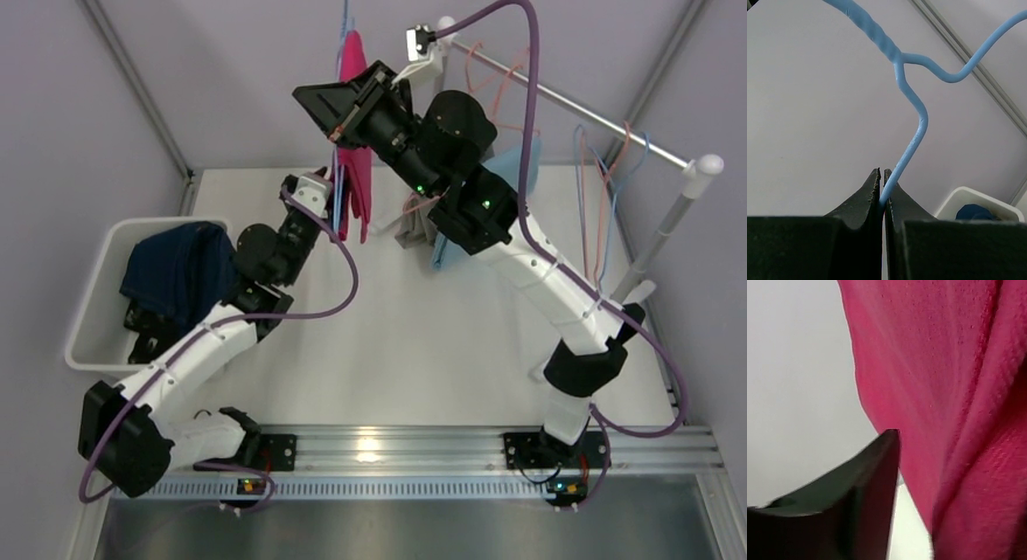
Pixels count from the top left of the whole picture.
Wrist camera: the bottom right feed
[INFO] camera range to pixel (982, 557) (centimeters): 9
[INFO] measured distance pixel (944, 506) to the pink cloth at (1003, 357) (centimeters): 5
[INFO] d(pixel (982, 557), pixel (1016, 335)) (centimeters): 6
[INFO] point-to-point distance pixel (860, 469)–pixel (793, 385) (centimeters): 47
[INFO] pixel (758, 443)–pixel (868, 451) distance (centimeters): 50
